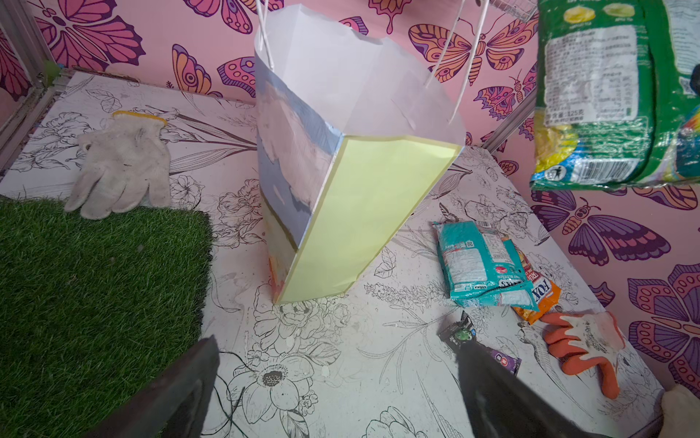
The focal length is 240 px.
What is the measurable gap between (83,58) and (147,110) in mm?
164

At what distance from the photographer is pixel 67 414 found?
21.8 cm

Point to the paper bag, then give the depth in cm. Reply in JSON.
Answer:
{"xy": [373, 211], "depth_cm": 23.3}

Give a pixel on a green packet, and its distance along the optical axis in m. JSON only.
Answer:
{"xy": [597, 94], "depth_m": 0.160}

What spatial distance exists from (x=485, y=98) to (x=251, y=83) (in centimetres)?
68.5

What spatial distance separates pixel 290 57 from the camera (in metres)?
0.27

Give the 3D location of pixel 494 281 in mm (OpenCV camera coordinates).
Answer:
(276, 110, 426)

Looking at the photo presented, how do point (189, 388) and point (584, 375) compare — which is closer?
point (189, 388)

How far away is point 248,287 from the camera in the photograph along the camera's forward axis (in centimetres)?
34.2

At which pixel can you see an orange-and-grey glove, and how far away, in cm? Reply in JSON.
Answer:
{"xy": [583, 345], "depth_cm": 46.4}

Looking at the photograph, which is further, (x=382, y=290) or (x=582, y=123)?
(x=382, y=290)

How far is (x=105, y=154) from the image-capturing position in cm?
35.9

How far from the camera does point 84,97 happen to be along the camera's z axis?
16.78 inches

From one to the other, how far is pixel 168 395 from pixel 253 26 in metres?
0.59

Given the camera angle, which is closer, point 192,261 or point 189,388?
point 189,388

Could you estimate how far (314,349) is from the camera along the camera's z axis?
326 mm

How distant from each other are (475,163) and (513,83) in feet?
0.78

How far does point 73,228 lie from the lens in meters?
0.30

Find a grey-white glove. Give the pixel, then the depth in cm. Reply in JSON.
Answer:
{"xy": [120, 174], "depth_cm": 35.9}

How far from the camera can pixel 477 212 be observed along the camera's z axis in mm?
633

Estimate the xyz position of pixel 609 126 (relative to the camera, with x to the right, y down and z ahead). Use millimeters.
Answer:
(178, -53, 159)
